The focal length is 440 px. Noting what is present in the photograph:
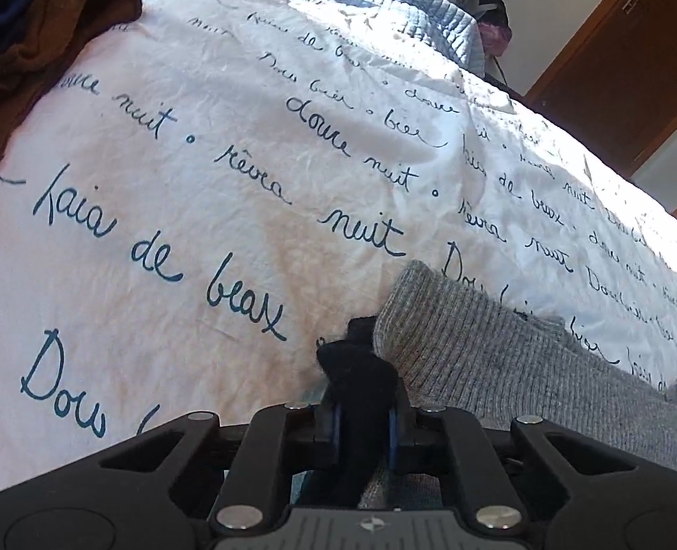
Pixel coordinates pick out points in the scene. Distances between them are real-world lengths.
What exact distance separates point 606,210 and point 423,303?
13.06 inches

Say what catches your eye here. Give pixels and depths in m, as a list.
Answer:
- wooden door (666, 25): 1.552 m
- small grey knit garment (507, 356): 0.194 m

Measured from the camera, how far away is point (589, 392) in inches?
8.51

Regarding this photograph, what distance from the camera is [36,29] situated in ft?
0.578

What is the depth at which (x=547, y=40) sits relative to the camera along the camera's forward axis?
6.166 ft

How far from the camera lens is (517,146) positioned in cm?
38.6

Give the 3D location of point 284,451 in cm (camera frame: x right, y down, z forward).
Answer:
(-1.1, 3.5, 8.2)

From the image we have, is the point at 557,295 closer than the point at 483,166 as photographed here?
Yes

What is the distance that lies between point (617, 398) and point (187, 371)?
0.241 metres

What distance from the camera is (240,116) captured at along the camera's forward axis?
0.737 ft

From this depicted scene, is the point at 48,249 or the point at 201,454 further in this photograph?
the point at 48,249

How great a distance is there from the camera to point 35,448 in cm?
10.6

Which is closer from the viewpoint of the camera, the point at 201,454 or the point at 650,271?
the point at 201,454

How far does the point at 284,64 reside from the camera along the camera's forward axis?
290mm

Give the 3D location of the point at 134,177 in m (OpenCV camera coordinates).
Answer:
(-0.089, -0.042, 0.175)

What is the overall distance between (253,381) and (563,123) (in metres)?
2.542

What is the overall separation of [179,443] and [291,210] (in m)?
0.138

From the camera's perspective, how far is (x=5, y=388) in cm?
11.0
